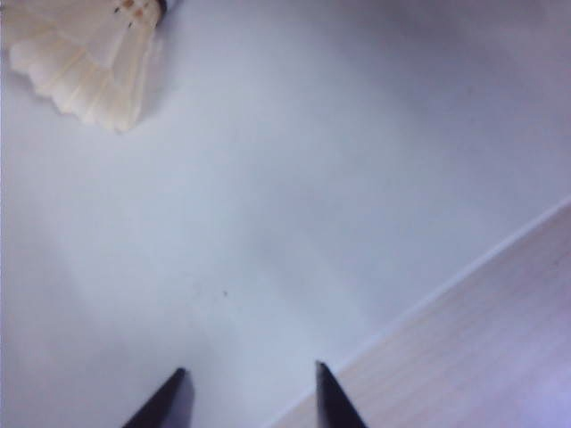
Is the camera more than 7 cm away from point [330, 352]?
yes
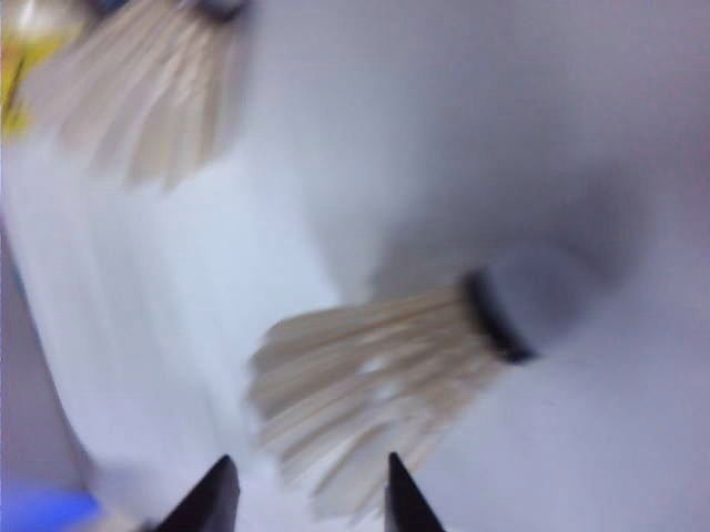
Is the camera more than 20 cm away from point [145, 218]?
yes
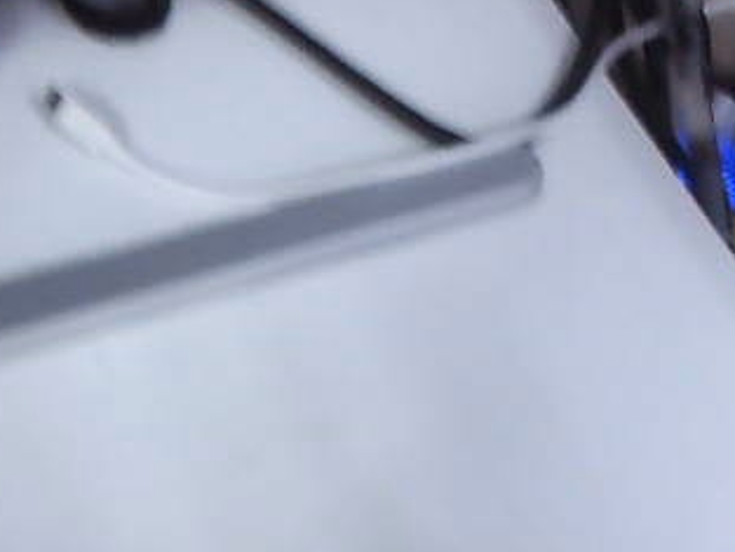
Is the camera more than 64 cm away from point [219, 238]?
no
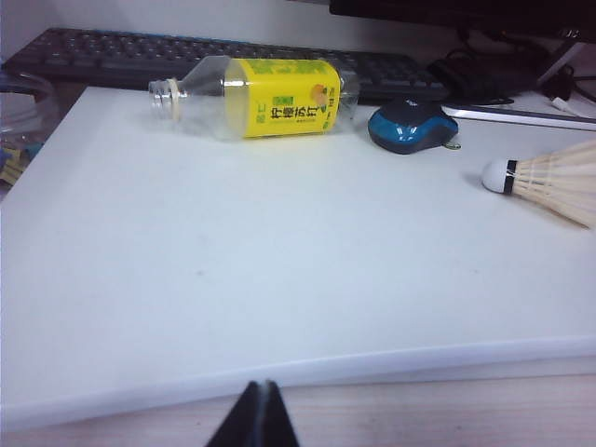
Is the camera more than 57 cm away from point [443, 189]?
no
